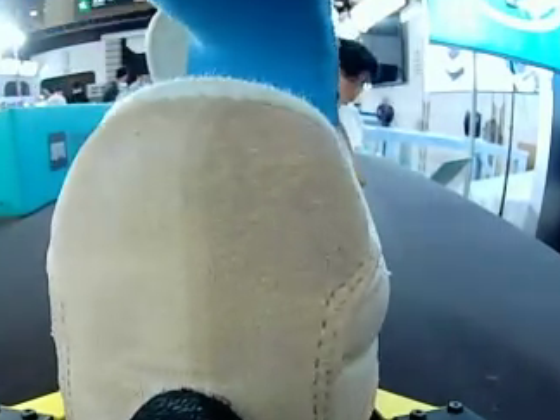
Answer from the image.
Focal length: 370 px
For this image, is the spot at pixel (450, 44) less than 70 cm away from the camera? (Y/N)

N

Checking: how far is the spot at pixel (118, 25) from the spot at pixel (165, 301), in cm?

685.6 cm

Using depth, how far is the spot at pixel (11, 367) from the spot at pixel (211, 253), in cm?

15.9 cm

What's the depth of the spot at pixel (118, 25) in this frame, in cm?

540.7 cm

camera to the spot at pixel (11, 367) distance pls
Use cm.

13.6 cm

